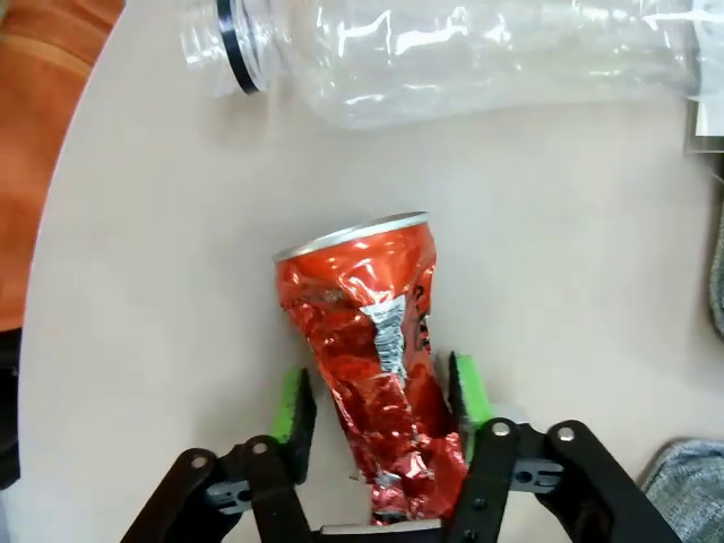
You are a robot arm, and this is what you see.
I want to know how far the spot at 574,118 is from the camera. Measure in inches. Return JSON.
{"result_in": 6.1}
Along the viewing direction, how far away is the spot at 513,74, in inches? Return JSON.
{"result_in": 6.1}
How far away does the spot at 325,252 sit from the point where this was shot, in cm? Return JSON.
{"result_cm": 11.2}
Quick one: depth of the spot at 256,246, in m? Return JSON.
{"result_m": 0.159}
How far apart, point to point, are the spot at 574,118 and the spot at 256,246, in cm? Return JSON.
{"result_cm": 14.8}
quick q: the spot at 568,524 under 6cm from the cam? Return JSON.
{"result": false}
